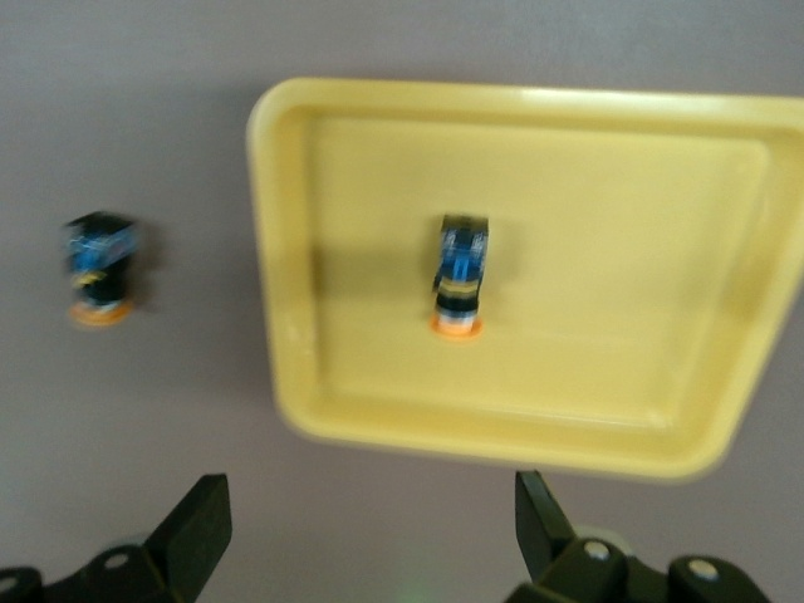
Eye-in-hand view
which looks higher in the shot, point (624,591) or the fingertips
The fingertips.
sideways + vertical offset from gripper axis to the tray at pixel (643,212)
Right by 6.4 in, then up by 3.9 in.
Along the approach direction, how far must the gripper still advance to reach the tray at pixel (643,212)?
Around 6.1 in.
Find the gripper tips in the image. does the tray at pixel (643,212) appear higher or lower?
Higher.
